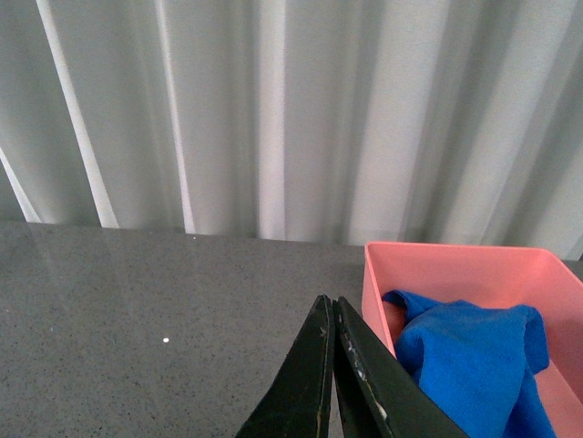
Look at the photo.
The scene depth at the surface at 264,185 is 60.4 cm.
The estimated depth of the surface at 189,410 from the camera is 37.9 cm.
The 3D distance between the surface at 404,407 and the surface at 324,233 comes to 61.1 cm.
Looking through the camera, the surface at 102,380 is about 40.7 cm away.
Of the surface at 160,403 and the surface at 32,225, the lower depth value goes to the surface at 160,403.
The camera sees the surface at 324,233 at a depth of 67.1 cm.
